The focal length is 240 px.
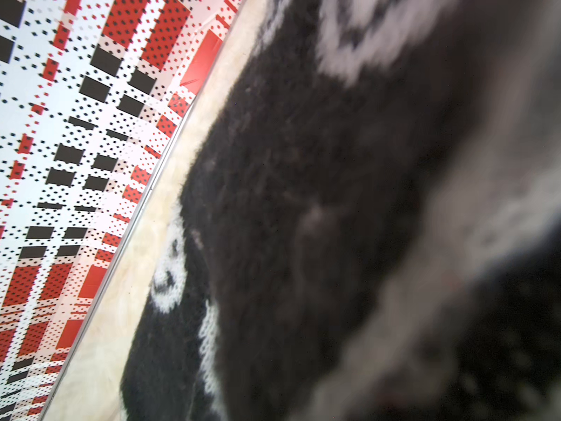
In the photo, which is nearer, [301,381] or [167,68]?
[301,381]

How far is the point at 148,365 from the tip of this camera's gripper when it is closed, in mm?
105

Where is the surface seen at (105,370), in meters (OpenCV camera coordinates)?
(-0.220, 0.189, 0.316)

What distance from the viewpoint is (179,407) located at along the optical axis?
12.1 centimetres

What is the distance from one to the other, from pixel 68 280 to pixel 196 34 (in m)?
0.381

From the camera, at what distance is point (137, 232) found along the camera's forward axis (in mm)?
312

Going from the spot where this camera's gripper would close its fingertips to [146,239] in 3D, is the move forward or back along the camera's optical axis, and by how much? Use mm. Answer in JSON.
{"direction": "forward", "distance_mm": 202}

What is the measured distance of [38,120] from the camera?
0.259m

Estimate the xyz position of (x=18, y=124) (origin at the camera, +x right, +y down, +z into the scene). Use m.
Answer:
(-0.259, -0.080, 0.252)

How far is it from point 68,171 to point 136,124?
9.4 centimetres

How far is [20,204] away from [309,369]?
38.3 centimetres

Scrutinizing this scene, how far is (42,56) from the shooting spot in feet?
0.767

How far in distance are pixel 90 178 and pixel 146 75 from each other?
14.3 cm

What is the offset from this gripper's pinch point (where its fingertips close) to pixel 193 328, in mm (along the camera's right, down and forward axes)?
(-48, 1, 18)

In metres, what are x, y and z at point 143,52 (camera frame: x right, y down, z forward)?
(-0.151, -0.164, 0.270)

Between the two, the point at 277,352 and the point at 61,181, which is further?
the point at 61,181

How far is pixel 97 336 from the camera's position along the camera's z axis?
34.0cm

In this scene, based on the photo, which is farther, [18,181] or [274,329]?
[18,181]

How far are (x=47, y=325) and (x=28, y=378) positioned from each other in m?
0.120

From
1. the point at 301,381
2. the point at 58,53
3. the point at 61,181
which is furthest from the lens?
the point at 61,181

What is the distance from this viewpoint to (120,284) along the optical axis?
1.061ft

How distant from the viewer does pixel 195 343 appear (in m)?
0.112

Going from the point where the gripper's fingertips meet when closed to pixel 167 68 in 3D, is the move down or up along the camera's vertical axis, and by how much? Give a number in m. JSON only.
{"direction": "up", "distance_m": 0.209}

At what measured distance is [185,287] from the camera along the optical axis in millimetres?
119

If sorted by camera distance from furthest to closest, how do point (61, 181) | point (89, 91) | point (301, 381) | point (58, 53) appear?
point (61, 181) → point (89, 91) → point (58, 53) → point (301, 381)

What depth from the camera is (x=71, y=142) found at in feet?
0.937
